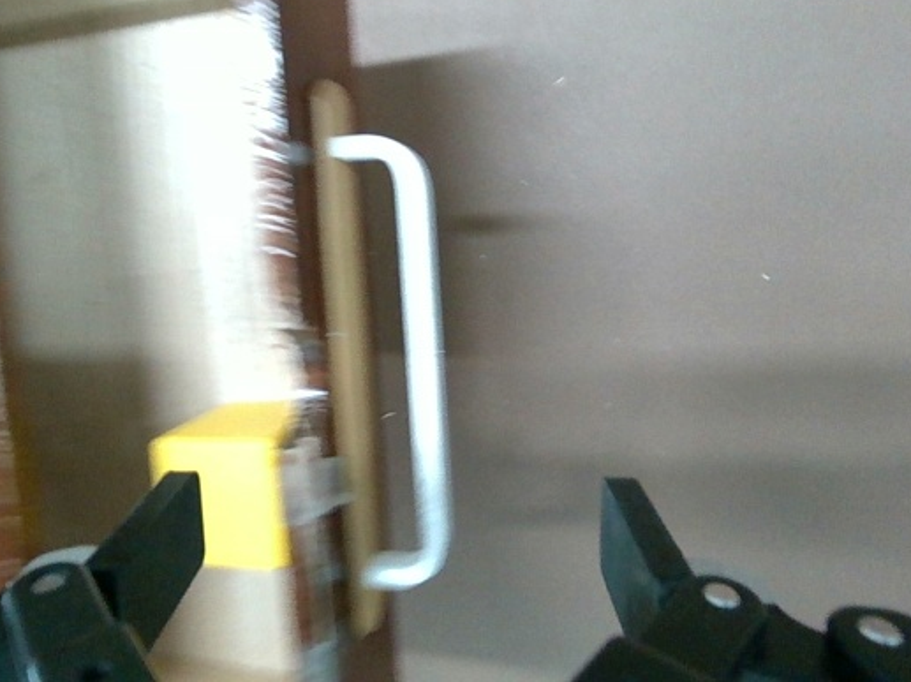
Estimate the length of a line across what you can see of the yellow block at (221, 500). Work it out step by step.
Actual size ~ 6.2 cm
Edges: (221, 407), (221, 566)
Size in the image = 566 - 407 = 159 px
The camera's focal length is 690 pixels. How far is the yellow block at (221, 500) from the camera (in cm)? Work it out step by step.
Depth = focal length * actual size / size in the image = 690 * 6.2 / 159 = 26.9 cm
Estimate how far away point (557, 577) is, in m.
0.390
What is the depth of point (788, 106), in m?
0.325
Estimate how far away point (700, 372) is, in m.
0.352
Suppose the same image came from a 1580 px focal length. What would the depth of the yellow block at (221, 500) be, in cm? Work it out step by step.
Depth = focal length * actual size / size in the image = 1580 * 6.2 / 159 = 61.6 cm
